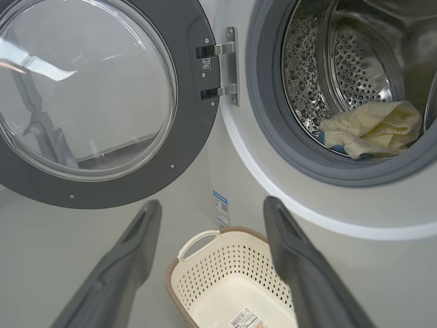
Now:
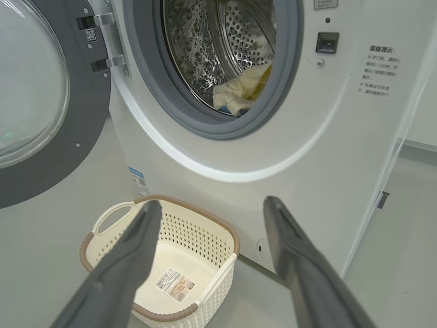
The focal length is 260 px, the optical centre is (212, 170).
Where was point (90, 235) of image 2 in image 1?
[176, 260]
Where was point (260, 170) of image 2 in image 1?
[383, 228]
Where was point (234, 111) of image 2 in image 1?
[353, 154]
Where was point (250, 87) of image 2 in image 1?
[368, 126]
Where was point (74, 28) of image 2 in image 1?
[191, 56]
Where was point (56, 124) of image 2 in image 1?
[161, 147]
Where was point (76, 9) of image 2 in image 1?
[197, 38]
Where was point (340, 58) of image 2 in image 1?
out of view
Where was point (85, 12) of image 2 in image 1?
[206, 42]
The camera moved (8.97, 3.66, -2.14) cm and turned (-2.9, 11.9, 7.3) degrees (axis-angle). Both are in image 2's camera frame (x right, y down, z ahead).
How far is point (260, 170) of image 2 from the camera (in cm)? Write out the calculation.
Same point in image 1: (383, 228)
Lens distortion: small
Corrected for the turn = (383, 228) rotated by (2.9, -11.9, -7.3) degrees = (318, 193)
Parallax in x = 318 - 260 = 58 px
Pixels from centre = 318 - 212 = 106 px
Depth = (focal length × move right - pixels from centre × move ahead) / parallax = (260 × 8.97 - 106 × (-2.14)) / 58 = (2332.2 - (-226.84)) / 58 = 2559.04 / 58 = 44.1 cm
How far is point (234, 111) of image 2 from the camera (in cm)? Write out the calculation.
Same point in image 1: (353, 154)
Lens distortion: small
Corrected for the turn = (353, 154) rotated by (2.9, -11.9, -7.3) degrees = (286, 129)
Parallax in x = 286 - 234 = 52 px
Pixels from centre = 286 - 212 = 74 px
Depth = (focal length × move right - pixels from centre × move ahead) / parallax = (260 × 8.97 - 74 × (-2.14)) / 52 = (2332.2 - (-158.36)) / 52 = 2490.56 / 52 = 47.9 cm
